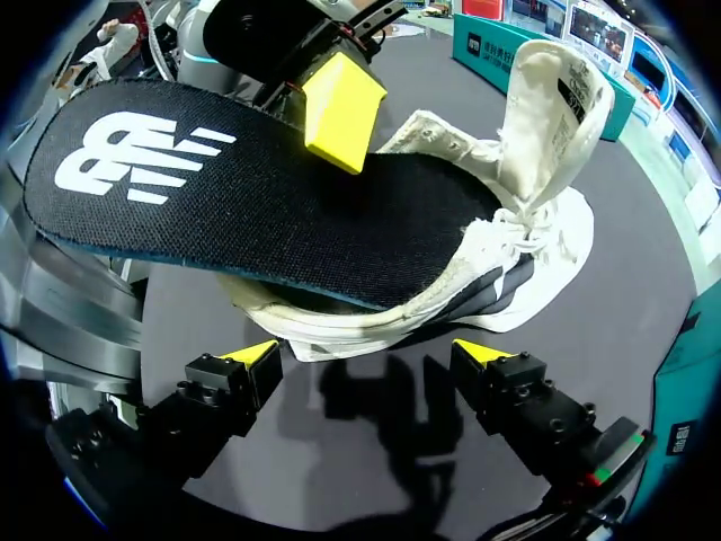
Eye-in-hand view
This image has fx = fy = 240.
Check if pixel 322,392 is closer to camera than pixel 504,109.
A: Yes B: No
A
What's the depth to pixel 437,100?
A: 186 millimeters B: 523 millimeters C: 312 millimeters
C
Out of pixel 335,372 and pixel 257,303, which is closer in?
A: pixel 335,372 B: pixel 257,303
B
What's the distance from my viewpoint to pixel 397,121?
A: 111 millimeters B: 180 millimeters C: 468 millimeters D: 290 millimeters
D
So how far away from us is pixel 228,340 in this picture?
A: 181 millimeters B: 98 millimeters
A
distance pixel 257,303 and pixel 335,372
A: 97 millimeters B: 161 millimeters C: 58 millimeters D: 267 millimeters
A
